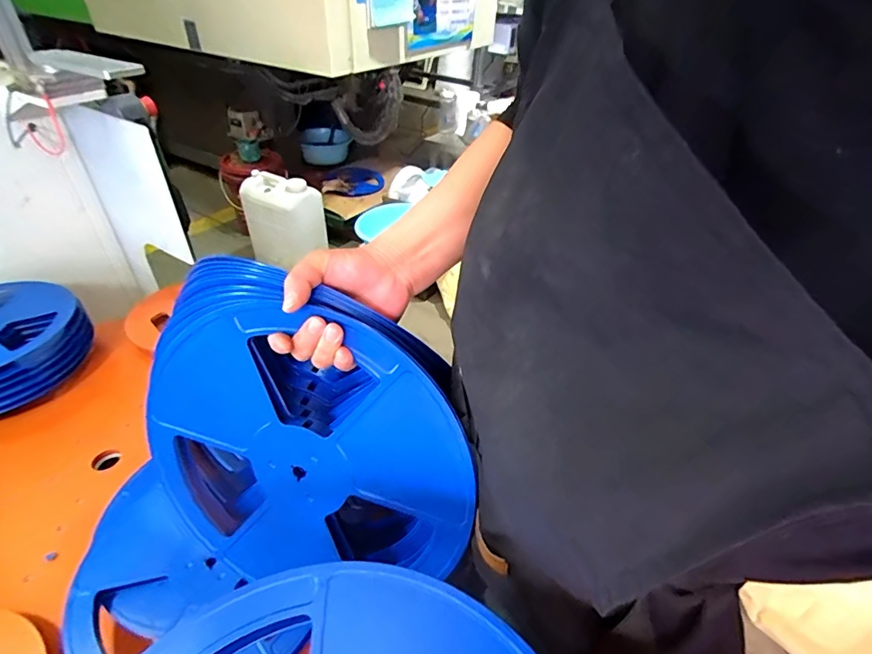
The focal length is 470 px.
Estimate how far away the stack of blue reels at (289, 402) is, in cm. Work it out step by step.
Endpoints: (150, 440), (466, 440)
True span ≈ 31.1 cm
Span in pixels = 466 - 150 = 316 px
Depth = focal length · true span / span in pixels = 470 · 31.1 / 316 = 46.3 cm
